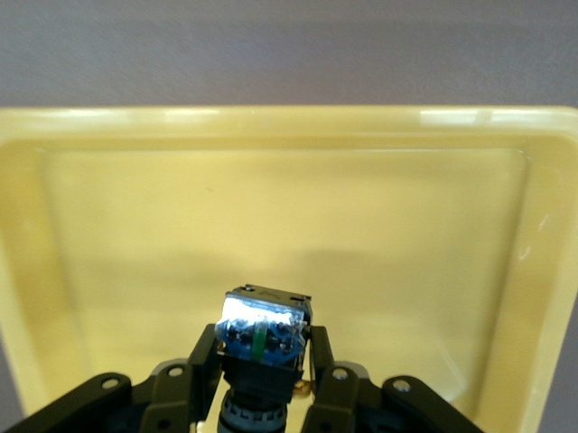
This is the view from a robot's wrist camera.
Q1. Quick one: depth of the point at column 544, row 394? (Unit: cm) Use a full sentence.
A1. The point at column 544, row 394 is at a depth of 22.7 centimeters.

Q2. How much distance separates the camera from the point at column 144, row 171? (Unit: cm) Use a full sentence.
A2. The estimated depth of the point at column 144, row 171 from the camera is 20.0 centimeters.

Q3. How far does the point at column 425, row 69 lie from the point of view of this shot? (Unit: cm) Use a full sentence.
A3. The point at column 425, row 69 is at a depth of 19.0 centimeters.

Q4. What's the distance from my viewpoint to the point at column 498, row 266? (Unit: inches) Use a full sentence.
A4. The point at column 498, row 266 has a depth from the camera of 9.0 inches.

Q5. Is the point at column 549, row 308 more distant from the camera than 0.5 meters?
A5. no

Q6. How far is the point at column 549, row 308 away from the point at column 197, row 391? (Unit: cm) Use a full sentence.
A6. The distance separating the point at column 549, row 308 and the point at column 197, row 391 is roughly 21.0 centimeters.

